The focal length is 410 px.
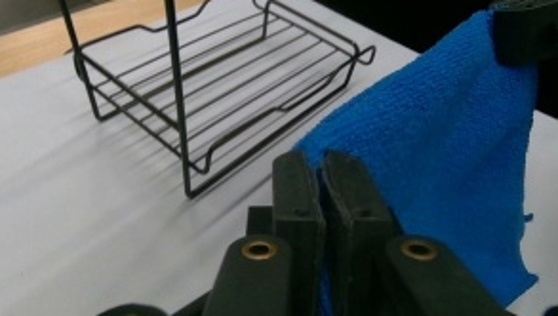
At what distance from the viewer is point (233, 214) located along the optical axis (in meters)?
0.278

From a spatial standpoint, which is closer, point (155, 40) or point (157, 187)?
point (157, 187)

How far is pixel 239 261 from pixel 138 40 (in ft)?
1.274

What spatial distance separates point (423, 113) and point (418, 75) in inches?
0.56

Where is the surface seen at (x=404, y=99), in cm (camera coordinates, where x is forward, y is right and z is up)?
(14.1, 4.3, 2.0)

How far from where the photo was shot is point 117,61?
1.245ft

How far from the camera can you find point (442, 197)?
17.6 centimetres

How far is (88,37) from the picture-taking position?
42.5 cm

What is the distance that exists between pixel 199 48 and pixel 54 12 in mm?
1452

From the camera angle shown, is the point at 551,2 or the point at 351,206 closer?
the point at 351,206

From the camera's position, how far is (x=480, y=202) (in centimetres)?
19.0

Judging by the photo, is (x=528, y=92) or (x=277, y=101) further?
(x=277, y=101)

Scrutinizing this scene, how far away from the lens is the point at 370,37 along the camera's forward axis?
47.1 cm

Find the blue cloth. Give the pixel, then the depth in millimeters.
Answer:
(440, 153), 166 millimeters

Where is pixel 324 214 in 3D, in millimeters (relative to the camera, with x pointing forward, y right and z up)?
(90, 10, -12)

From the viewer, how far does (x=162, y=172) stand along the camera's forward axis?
0.967 feet

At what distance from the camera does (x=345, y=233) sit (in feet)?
0.249

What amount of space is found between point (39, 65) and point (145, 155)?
0.584 ft
